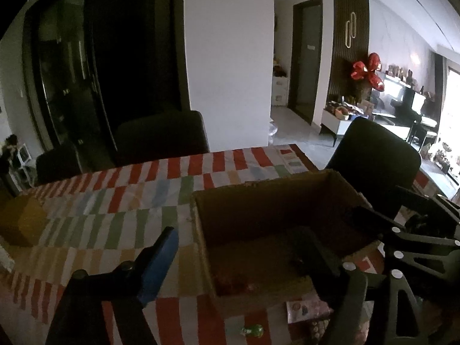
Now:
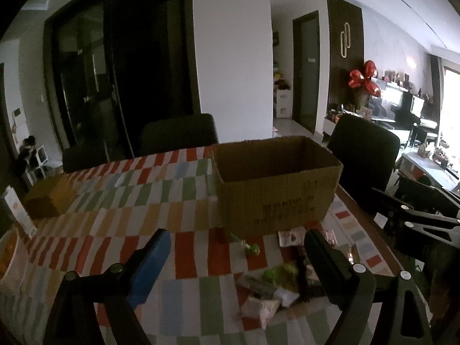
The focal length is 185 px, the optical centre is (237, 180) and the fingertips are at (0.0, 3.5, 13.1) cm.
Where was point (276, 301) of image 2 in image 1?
out of view
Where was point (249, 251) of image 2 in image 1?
[250, 335]
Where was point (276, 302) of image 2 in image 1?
out of view
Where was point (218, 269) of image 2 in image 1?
out of view
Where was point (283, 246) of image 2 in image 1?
[292, 321]
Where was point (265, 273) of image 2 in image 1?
out of view
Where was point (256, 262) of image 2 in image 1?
[259, 344]
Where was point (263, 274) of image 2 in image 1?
out of view
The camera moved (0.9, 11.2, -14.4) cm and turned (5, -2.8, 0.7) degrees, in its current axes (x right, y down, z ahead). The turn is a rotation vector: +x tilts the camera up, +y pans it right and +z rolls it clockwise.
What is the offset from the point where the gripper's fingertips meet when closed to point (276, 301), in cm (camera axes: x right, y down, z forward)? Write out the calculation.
Same point in image 1: out of view, so can't triangulate
Estimated depth ≈ 22.6 cm
Right of the camera ≈ 5.8 cm
Down from the camera ≈ 17.8 cm
From the fingertips = (right, down, depth) - fingertips = (5.8, 17.8, 22.6) - (0.0, 3.5, 13.1) = (5.8, 14.3, 9.5) cm
Between the fingers? no
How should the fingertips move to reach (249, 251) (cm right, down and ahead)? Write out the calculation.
Same point in image 1: (250, 335)
Lens distortion: too large to triangulate
Estimated depth ≈ 32.1 cm
Right of the camera ≈ 2.3 cm
Down from the camera ≈ 12.9 cm
From the fingertips = (right, down, depth) - fingertips = (2.3, 12.9, 32.1) - (0.0, 3.5, 13.1) = (2.3, 9.4, 19.0) cm
Between the fingers? no
